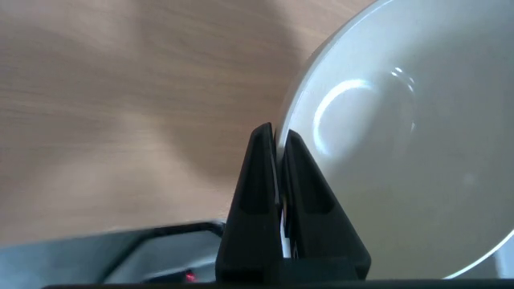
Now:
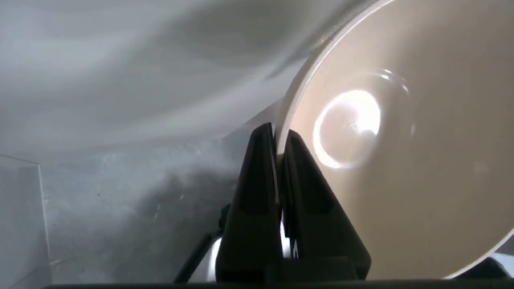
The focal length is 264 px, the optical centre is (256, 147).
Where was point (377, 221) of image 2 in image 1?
out of view
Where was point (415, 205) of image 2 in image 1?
out of view
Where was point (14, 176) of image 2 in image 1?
out of view
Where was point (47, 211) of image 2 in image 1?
out of view
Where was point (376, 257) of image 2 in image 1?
out of view
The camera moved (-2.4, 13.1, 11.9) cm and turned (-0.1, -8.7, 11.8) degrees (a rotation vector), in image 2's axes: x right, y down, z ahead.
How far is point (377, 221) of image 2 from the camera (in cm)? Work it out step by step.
Same point in image 1: out of view, so can't triangulate
Depth by eye ~ 16.3 cm
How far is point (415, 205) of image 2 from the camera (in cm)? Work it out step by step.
Same point in image 1: out of view, so can't triangulate
Depth by eye ~ 16.3 cm
